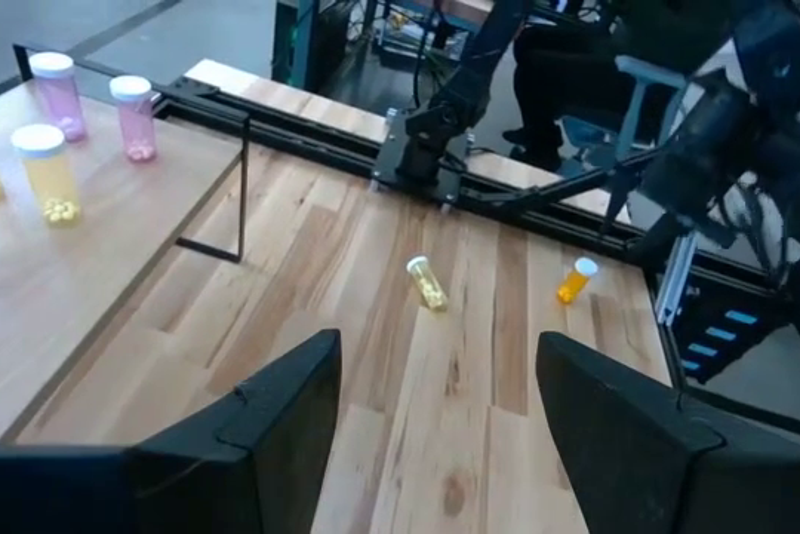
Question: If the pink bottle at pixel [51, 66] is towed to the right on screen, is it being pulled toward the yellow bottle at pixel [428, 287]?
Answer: yes

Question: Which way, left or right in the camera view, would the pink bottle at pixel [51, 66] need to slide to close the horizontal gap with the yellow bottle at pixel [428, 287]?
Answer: right

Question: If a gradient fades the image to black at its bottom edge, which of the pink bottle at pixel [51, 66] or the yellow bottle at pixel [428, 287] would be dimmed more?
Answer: the yellow bottle

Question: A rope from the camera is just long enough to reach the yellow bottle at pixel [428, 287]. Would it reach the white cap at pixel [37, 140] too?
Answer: yes

